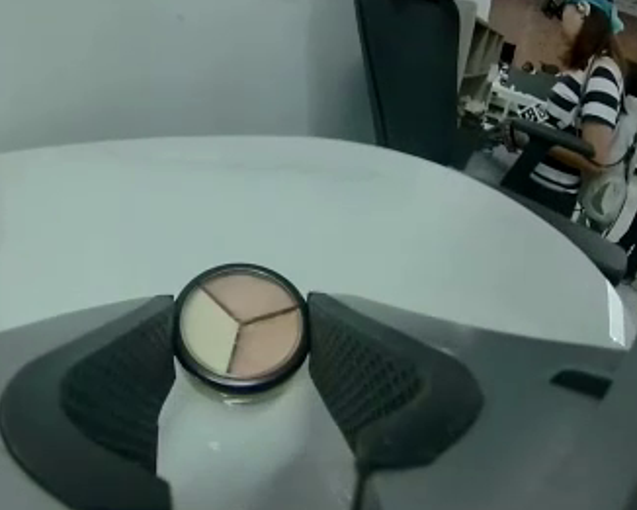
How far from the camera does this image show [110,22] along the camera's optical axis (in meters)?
0.215

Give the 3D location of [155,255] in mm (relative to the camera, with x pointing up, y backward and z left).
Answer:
(-5, -181, 107)

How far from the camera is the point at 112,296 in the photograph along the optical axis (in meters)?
0.153

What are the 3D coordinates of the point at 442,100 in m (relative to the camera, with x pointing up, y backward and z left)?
(0.362, -0.675, -0.332)

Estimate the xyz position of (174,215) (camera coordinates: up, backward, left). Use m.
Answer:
(0.026, -0.209, 0.110)

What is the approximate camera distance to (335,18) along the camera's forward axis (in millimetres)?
492

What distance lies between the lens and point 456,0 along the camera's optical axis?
0.695 m

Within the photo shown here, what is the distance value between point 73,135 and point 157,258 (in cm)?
26.8

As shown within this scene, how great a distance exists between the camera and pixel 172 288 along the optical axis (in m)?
0.169

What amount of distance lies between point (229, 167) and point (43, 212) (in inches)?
6.90

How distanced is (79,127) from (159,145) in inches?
5.33

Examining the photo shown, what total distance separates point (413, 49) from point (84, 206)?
64.1 centimetres

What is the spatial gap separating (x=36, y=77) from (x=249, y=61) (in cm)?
33.2

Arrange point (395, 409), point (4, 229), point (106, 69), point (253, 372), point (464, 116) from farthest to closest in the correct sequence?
point (464, 116)
point (106, 69)
point (4, 229)
point (253, 372)
point (395, 409)

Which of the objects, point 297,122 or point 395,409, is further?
point 297,122

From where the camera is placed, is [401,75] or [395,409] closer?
[395,409]

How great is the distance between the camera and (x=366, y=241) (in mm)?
247

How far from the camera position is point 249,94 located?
45.1cm

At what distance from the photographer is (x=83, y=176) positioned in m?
0.208

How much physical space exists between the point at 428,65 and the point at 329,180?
1.684 feet

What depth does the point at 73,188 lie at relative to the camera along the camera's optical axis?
19.6 cm

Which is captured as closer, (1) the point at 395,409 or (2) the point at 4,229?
(1) the point at 395,409

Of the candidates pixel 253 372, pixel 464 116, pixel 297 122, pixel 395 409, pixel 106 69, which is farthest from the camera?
pixel 464 116
